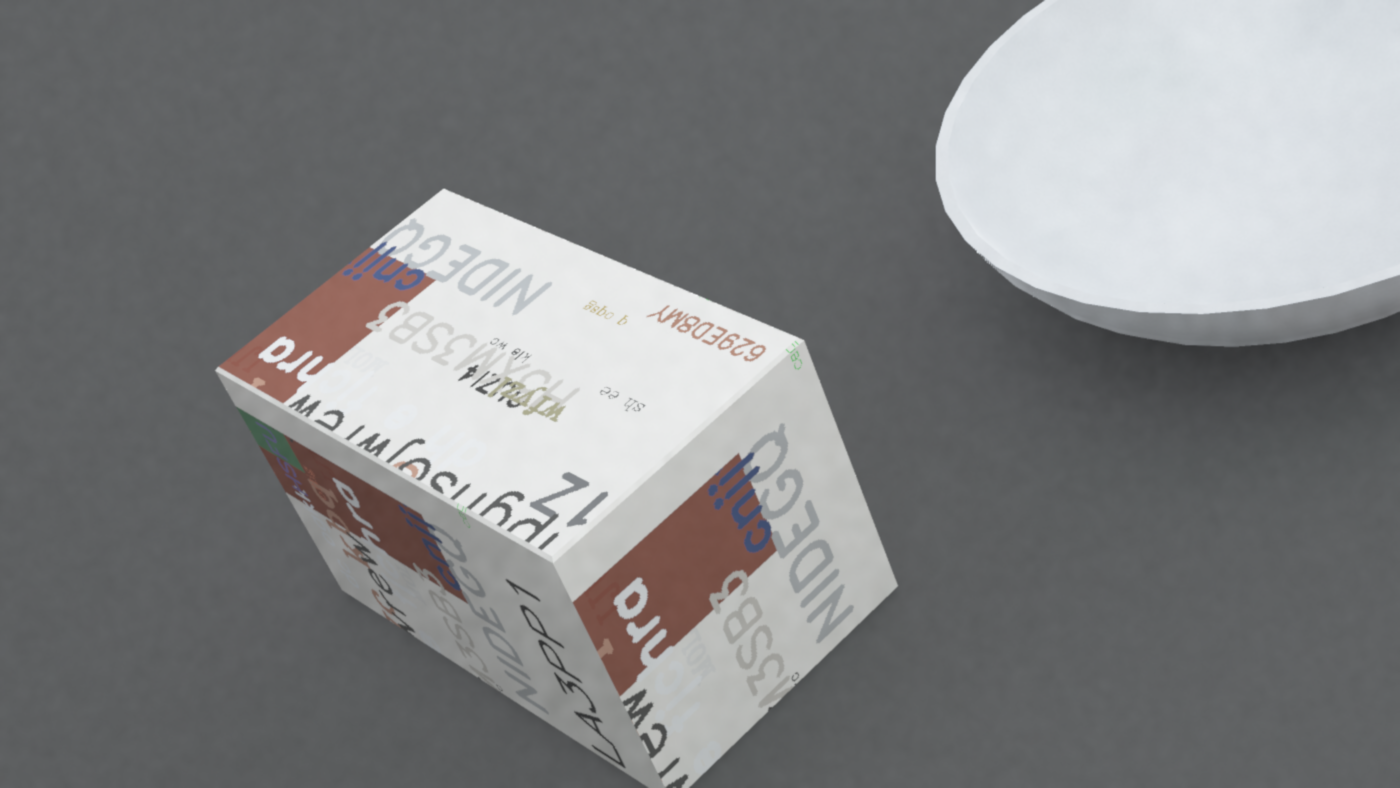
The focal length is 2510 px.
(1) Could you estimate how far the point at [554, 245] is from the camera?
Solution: ~55.2 cm
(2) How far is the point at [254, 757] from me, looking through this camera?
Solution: ~56.8 cm
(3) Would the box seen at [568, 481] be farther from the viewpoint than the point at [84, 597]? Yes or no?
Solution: no
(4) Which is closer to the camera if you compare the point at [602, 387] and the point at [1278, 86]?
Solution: the point at [602, 387]
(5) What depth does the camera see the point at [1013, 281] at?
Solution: ~55.6 cm
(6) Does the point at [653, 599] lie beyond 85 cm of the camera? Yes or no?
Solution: no
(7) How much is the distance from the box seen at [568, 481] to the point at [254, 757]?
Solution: ~12.8 cm
